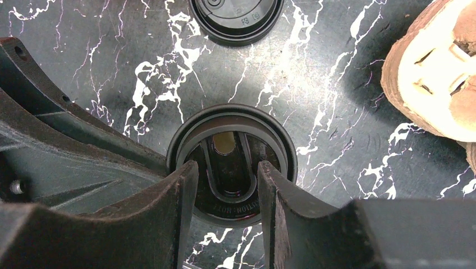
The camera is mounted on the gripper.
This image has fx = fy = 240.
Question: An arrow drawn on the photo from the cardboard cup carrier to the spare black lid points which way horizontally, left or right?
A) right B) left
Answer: B

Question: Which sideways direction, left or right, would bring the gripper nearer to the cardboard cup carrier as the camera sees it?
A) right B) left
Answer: A

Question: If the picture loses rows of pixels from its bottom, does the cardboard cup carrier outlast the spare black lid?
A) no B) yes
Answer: A

